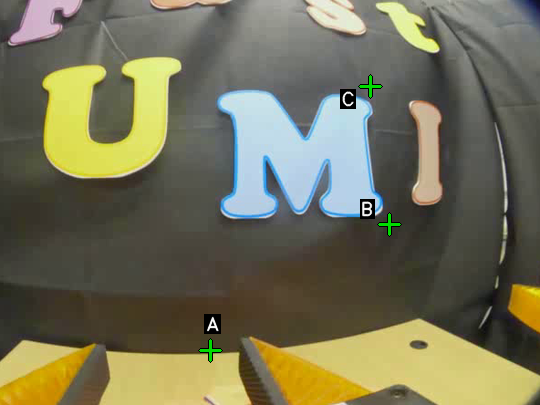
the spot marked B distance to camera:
77.2 cm.
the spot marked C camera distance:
79.1 cm.
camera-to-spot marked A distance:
62.5 cm.
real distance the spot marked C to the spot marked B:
45.1 cm.
